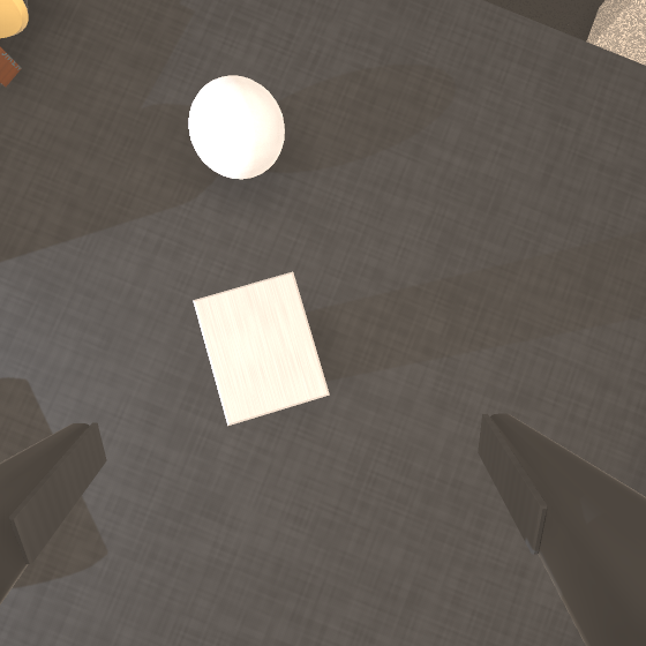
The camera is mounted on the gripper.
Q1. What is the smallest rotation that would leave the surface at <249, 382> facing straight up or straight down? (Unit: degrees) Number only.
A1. 0

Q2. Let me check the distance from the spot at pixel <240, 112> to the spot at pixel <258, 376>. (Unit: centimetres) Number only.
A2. 19.0

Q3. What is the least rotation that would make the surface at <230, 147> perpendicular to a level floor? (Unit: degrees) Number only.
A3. 42

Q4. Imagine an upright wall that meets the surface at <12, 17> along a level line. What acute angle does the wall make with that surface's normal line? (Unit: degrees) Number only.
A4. 90

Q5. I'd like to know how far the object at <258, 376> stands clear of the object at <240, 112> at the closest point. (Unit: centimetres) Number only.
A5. 10.1

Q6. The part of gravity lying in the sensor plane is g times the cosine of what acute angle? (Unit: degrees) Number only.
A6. 85

